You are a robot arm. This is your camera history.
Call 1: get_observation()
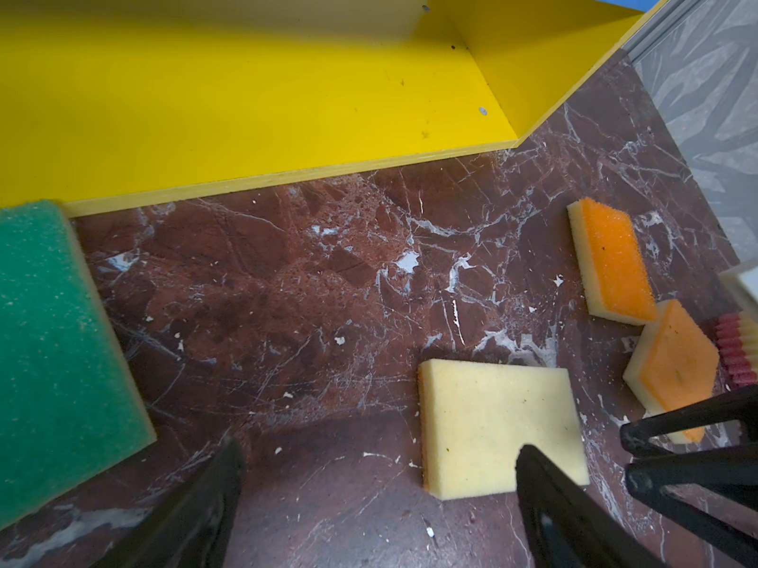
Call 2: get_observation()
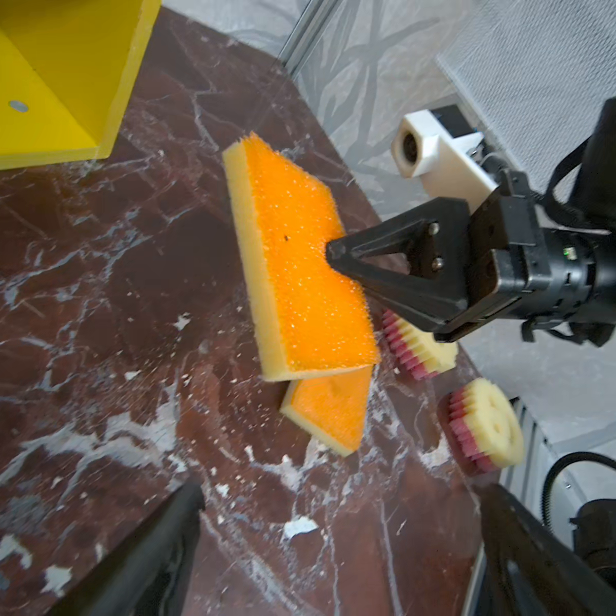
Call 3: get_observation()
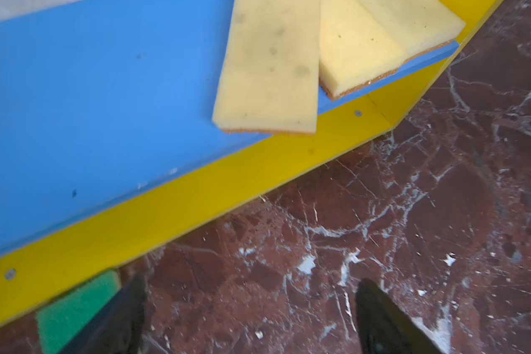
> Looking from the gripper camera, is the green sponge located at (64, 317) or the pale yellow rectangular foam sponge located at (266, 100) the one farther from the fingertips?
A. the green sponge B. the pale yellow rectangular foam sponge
A
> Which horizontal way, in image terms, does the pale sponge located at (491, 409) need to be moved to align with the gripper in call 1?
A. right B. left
B
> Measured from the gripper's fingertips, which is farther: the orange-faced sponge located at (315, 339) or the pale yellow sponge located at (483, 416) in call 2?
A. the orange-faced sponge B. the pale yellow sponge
B
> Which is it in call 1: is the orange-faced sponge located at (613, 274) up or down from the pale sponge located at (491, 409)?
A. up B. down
A
